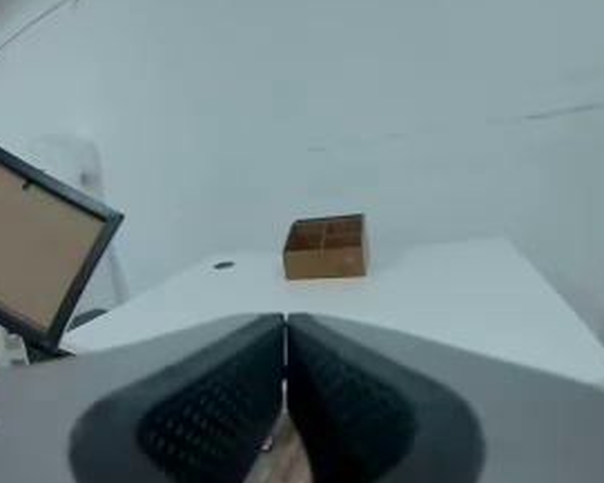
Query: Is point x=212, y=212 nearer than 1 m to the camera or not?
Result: nope
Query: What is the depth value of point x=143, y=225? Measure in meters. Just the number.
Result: 1.51
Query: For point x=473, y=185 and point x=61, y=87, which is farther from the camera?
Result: point x=61, y=87
